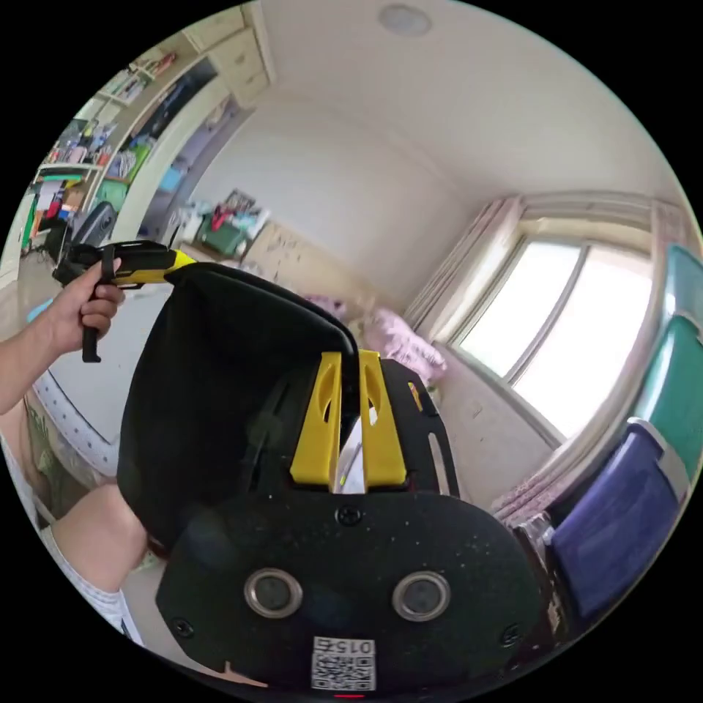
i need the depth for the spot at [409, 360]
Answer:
1.89 m
